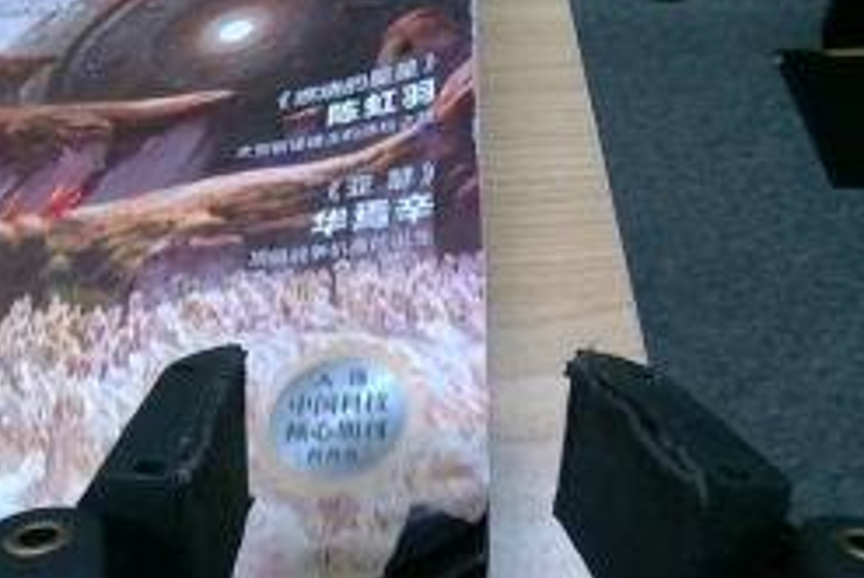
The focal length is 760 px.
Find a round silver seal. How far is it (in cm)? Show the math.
Position in the image: (337, 415)
Endpoints: (271, 418), (404, 418)
Apparent size = 404 - 271 = 133 px
True size ≈ 2.3 cm
Distance from the camera = focal length × true size / apparent size = 760 × 2.3 / 133 = 13.1 cm
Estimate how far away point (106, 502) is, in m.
0.07
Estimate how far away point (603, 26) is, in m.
1.23
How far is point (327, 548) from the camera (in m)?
0.12
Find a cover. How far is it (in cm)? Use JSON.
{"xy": [120, 166], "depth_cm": 18.1}
